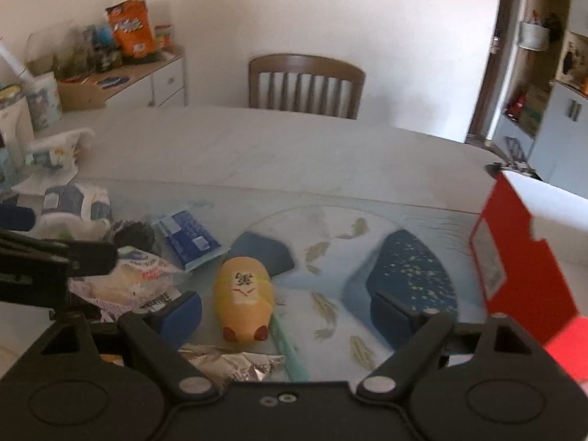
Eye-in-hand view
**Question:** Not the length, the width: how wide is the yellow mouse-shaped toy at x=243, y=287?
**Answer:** around 0.046 m

